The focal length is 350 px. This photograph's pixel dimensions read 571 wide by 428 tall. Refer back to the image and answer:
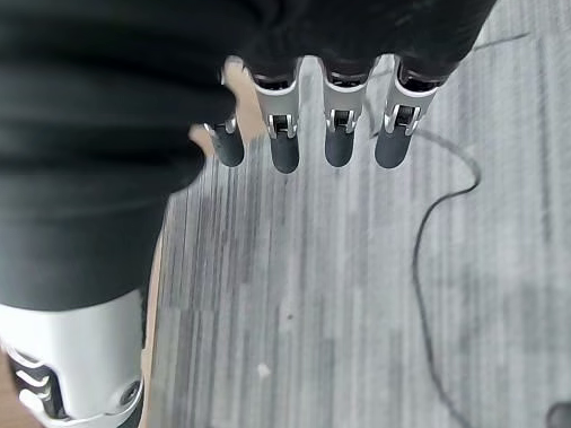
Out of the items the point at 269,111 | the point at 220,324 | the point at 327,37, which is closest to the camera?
the point at 327,37

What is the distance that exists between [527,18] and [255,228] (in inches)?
23.17

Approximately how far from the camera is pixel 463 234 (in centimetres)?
58.3

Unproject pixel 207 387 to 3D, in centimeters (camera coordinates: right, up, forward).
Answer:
(-17.4, -38.5, 75.4)

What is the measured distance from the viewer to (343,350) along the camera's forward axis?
2.063ft

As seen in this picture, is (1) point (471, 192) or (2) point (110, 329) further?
(1) point (471, 192)

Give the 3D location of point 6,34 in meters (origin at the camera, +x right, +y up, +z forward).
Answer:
(-0.033, 0.021, 0.042)

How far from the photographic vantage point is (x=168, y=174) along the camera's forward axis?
66 millimetres

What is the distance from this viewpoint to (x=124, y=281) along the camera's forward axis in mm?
62

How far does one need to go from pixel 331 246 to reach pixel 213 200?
0.33m

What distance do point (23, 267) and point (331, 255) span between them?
2.119ft

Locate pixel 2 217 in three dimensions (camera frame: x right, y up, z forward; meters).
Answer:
(-0.041, 0.000, 0.051)

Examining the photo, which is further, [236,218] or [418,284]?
[236,218]

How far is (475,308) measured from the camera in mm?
550

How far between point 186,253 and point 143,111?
0.85 metres

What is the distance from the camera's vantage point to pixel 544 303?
51.2cm

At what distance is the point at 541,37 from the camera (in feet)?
1.95

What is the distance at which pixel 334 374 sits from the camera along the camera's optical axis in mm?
627

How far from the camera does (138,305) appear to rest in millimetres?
70

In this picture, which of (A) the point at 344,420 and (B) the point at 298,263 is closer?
(A) the point at 344,420

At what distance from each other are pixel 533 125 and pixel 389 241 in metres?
0.27

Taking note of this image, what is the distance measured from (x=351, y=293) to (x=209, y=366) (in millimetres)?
368

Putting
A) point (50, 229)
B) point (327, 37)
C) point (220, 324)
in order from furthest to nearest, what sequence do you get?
point (220, 324) → point (327, 37) → point (50, 229)
